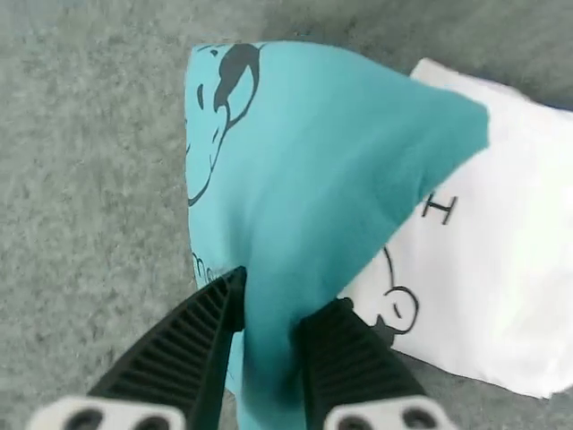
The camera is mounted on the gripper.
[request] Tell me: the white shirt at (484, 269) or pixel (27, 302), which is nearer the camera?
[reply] Pretty sure it's the white shirt at (484, 269).
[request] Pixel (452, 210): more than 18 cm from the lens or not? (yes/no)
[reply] yes
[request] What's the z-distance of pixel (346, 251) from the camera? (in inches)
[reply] Estimated at 4.6 in.
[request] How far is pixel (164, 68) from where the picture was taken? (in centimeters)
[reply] Around 29.1 cm.
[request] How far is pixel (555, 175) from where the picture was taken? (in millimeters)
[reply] Around 223 mm.
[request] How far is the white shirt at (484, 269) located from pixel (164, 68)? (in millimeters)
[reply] My estimate is 250 mm.
